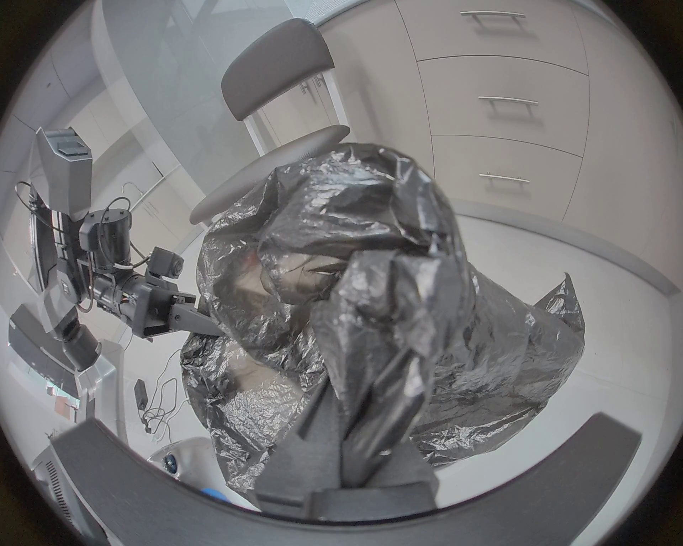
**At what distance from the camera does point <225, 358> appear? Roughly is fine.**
around 16 cm

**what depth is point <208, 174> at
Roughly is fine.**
around 66 cm

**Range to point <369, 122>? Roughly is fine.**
around 52 cm

